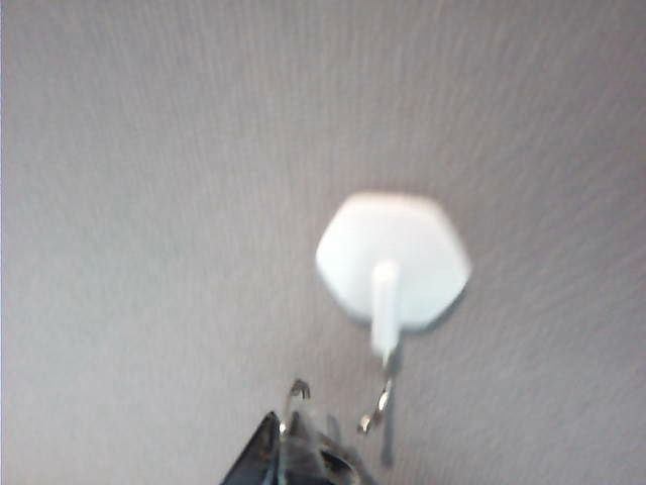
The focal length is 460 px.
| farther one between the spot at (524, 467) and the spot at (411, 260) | spot at (524, 467) |
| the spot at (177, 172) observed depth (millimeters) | 107 |
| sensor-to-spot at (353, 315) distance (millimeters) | 115 |
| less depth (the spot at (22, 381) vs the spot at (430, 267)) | spot at (430, 267) |
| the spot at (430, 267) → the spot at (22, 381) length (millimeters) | 171 |
